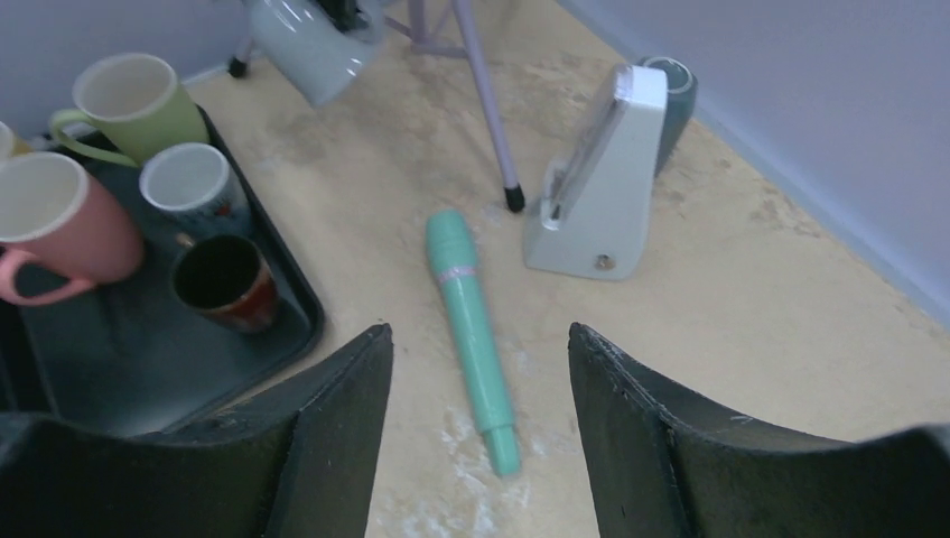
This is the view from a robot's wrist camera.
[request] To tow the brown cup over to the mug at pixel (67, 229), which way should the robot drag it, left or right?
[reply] left
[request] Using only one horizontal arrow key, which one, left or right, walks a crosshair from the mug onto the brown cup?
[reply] right
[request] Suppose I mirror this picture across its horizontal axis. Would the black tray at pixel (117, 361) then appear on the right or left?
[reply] left
